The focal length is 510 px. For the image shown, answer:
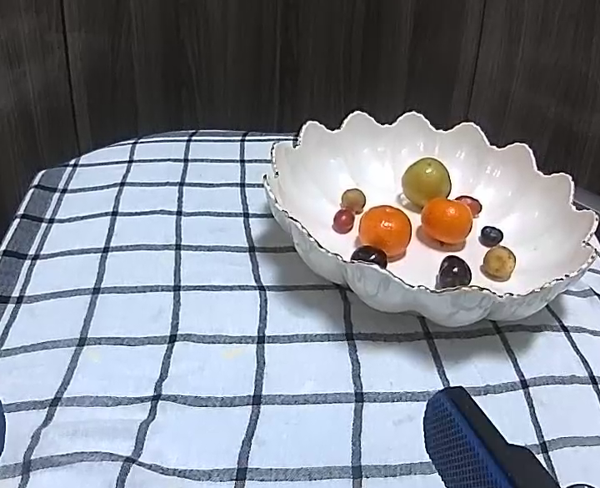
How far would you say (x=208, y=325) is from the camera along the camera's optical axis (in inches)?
13.62

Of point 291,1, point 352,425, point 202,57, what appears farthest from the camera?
point 291,1

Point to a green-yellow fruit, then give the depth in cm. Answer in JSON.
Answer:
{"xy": [427, 178], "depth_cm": 46.4}

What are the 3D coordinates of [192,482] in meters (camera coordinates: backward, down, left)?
(-0.245, 0.126, 0.053)

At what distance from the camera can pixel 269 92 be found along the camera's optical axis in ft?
3.15

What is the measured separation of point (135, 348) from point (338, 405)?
137 millimetres

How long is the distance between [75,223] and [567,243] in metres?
0.43

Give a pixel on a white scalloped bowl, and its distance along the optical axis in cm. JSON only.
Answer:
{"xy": [546, 212], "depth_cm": 44.0}

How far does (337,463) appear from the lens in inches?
10.45

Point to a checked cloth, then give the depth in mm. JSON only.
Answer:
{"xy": [187, 429], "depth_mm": 274}

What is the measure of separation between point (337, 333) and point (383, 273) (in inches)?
2.82

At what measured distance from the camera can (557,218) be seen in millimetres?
425

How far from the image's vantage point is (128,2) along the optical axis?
62.9 centimetres

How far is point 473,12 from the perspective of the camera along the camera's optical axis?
2.220 ft

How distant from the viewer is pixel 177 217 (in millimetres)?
451

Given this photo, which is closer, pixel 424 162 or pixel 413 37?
pixel 424 162

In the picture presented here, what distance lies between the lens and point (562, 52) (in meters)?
0.62

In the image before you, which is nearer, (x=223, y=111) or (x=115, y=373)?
(x=115, y=373)

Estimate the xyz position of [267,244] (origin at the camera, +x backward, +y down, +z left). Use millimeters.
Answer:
(-435, 1, 27)

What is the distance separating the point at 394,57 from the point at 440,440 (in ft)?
2.57
